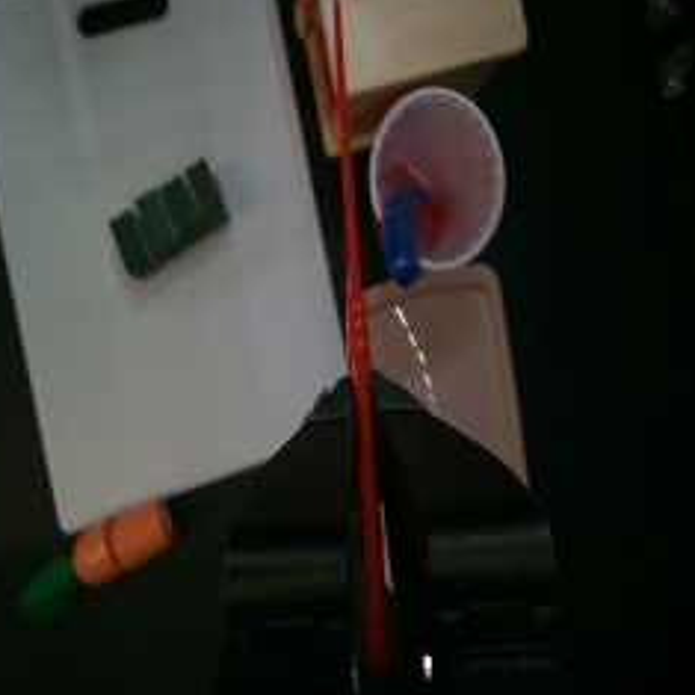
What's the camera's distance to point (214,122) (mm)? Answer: Approximately 429 millimeters.
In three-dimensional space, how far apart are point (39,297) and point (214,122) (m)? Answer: Just about 0.197 meters.
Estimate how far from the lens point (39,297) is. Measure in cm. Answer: Point (39,297) sits about 40.7 centimeters away.
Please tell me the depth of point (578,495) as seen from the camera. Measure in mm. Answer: Roughly 431 millimeters.
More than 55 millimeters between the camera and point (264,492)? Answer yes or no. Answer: Yes
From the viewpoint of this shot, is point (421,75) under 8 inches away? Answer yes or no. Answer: No
